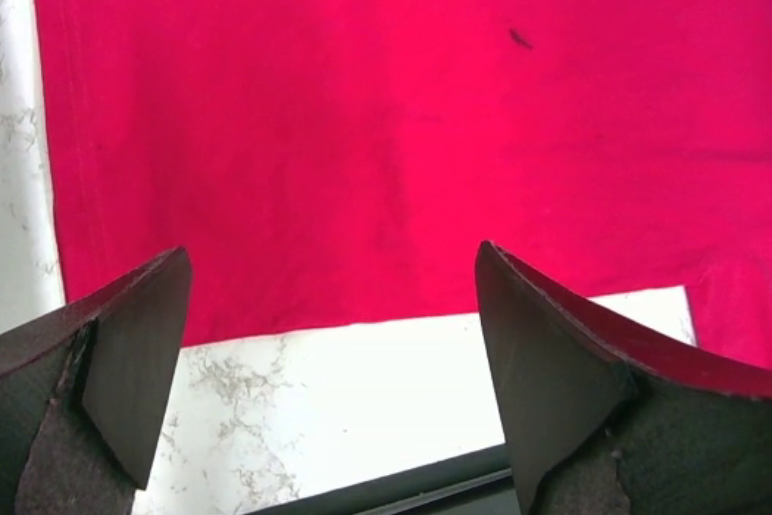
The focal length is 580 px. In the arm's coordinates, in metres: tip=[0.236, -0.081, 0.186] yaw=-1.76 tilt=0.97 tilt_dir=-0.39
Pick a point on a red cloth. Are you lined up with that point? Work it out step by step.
Red cloth: at (343, 58)
Where the gripper would land, going straight down: (245, 241)
Gap right in the picture: about 0.056 m
Gap up in the picture: about 0.105 m
Picture right, in the arm's axes = (cos(yaw), sin(yaw)) = (cos(-1.76), sin(-1.76)) = (-0.188, -0.982)
Picture up, in the arm's axes = (-sin(yaw), cos(yaw)) = (0.982, -0.188)
Move = gap right * picture right + gap up * picture up = 0.056 * (-0.188, -0.982) + 0.105 * (0.982, -0.188) = (0.093, -0.075) m
Goal = tip + move = (0.236, -0.081) + (0.093, -0.075) = (0.329, -0.156) m
Distance to move = sqrt(0.093^2 + (-0.075)^2) = 0.119 m
Lined up (within 0.02 m)? 0.119 >= 0.02, so no
